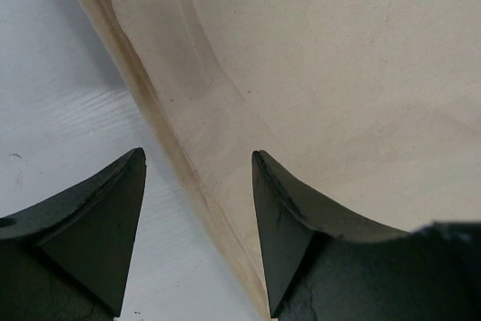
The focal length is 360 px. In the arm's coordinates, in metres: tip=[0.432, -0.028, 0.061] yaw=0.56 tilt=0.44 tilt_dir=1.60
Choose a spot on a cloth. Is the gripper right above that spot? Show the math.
Cloth: at (319, 30)
Spot straight below the gripper: (183, 109)
Error right in the picture ≈ 0.071 m
Error up in the picture ≈ 0.037 m
Picture right, in the arm's axes = (cos(yaw), sin(yaw)) = (cos(0.56), sin(0.56)) = (0.847, 0.531)
Picture up, in the arm's axes = (-sin(yaw), cos(yaw)) = (-0.531, 0.847)
Move = error right × picture right + error up × picture up = 0.071 × (0.847, 0.531) + 0.037 × (-0.531, 0.847) = (0.040, 0.069) m
New position = tip + move = (0.432, -0.028) + (0.040, 0.069) = (0.472, 0.041) m
Distance to move = √(0.040² + 0.069²) = 0.080 m
Lined up (within 0.02 m)? 0.080 ≥ 0.02, so no
